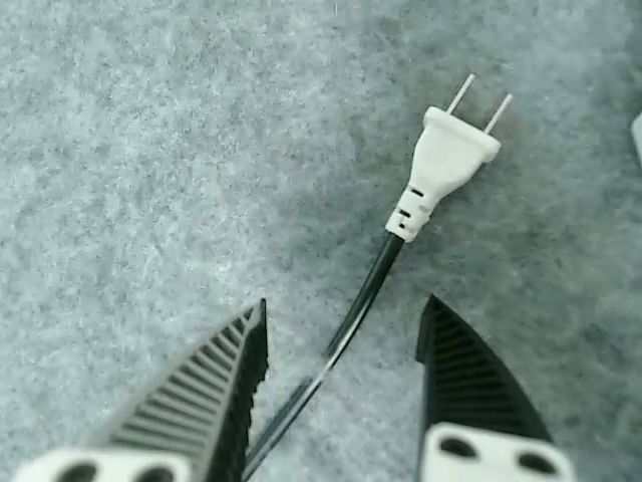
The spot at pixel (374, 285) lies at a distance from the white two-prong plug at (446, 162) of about 4.4 cm.
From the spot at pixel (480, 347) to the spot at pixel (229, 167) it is 10.3 cm.
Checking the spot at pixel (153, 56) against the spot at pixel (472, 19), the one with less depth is the spot at pixel (472, 19).
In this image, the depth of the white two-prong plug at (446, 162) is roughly 13.4 cm.
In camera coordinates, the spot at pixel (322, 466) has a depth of 15.3 cm.
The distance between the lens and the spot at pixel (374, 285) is 14.4 cm.
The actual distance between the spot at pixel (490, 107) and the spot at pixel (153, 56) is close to 11.9 cm.
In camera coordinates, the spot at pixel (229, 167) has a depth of 16.0 cm.
